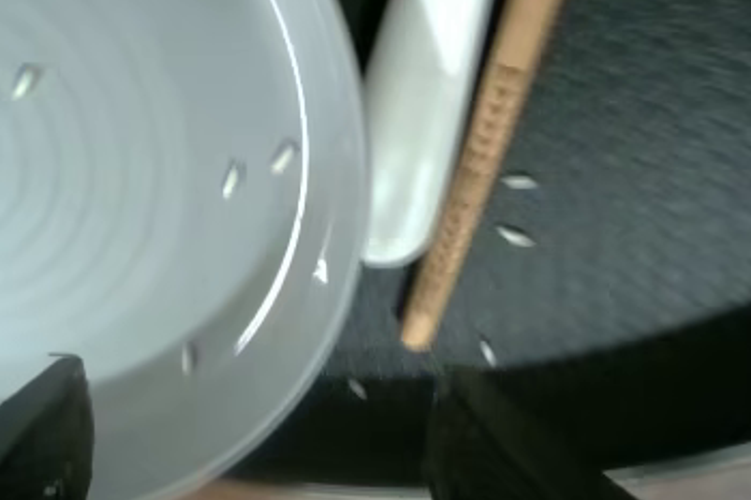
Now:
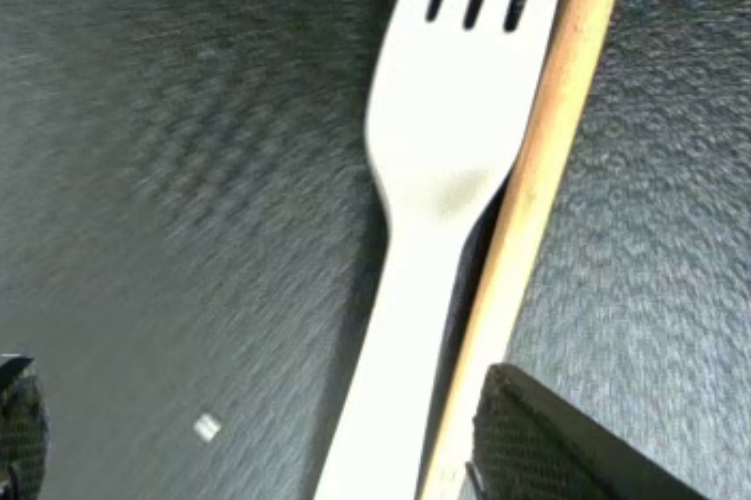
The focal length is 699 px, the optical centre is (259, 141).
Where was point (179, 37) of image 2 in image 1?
out of view
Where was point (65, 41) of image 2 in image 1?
out of view
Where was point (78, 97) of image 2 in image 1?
out of view
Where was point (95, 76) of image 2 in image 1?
out of view
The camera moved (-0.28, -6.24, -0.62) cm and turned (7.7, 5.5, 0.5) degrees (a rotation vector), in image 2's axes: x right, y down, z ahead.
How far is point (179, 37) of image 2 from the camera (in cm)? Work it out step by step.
Same point in image 1: out of view, so can't triangulate
Depth by eye ≈ 11.5 cm
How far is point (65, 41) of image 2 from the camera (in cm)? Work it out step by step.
Same point in image 1: out of view, so can't triangulate
Depth by eye ≈ 11.7 cm
